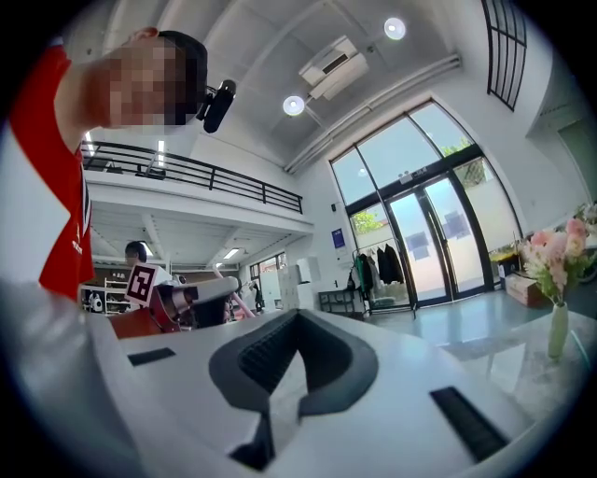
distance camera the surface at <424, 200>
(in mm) 2279
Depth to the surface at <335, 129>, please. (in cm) 324.1
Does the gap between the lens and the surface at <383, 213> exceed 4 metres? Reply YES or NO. NO.
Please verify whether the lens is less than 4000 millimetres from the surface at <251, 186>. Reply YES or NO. YES.
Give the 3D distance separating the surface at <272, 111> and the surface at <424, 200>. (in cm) 451.7
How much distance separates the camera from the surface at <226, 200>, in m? 2.524
